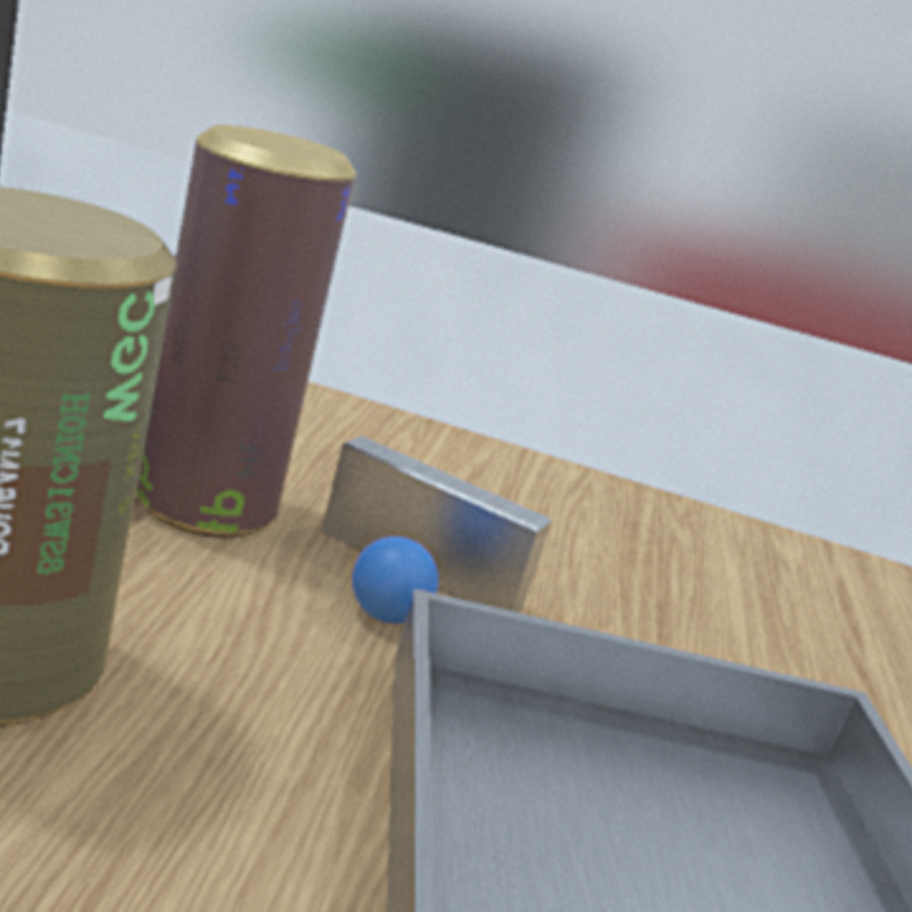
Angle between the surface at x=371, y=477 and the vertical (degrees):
0°
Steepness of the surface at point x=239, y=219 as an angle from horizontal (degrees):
90°
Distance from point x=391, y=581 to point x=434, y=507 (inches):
1.8 inches
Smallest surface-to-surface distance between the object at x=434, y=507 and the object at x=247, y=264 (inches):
0.7 inches
